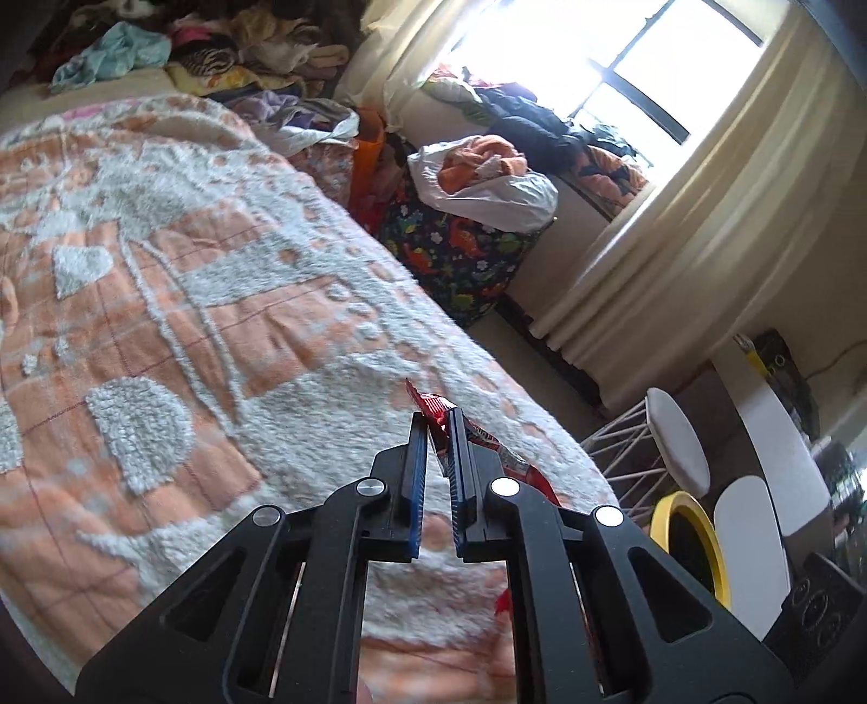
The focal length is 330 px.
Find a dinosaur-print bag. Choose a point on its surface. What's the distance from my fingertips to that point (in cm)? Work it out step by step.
Where the fingertips would meet: at (432, 431), depth: about 13.1 cm
Dinosaur-print bag: at (465, 262), depth: about 100.0 cm
Ahead = object depth - fingertip depth = 100.0 - 13.1 = 86.9 cm
Right of the fingertips: about 9.9 cm
Down from the fingertips: about -28.6 cm
Total distance = sqrt(ahead^2 + right^2 + down^2) = sqrt(86.9^2 + 9.9^2 + (-28.6)^2) = 92.0 cm
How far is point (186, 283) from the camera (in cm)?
15.8
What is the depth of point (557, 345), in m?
1.26
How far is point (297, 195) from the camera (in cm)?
28.5
